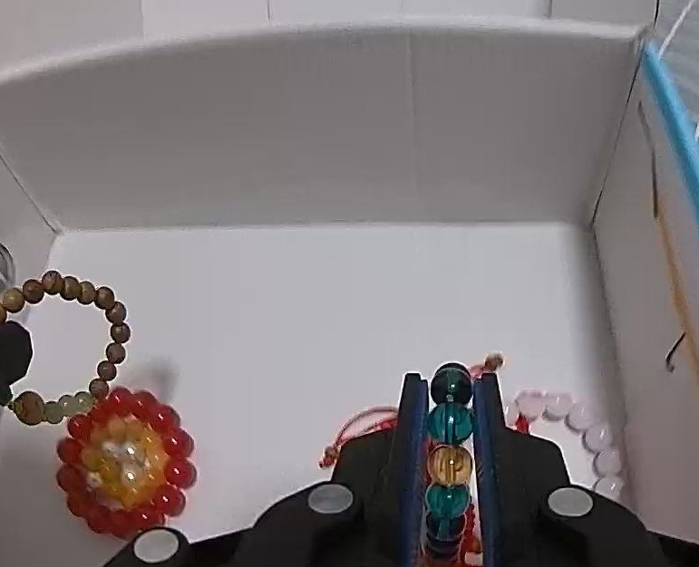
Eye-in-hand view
- est. distance the red-and-yellow beaded flower near (126, 456) to the point at (317, 5): 35.2cm.
- est. distance the point at (615, 248) to the point at (401, 310): 10.7cm.
- est. distance the point at (451, 210) to the point at (158, 243): 17.0cm.
- est. distance the point at (198, 251) to the point at (630, 453): 24.4cm.
- measured depth of the point at (615, 248): 23.7cm.
- the red-and-yellow beaded flower near (126, 456) distance from viewpoint: 24.1cm.
- lens-to-point at (198, 251) distance: 30.9cm.
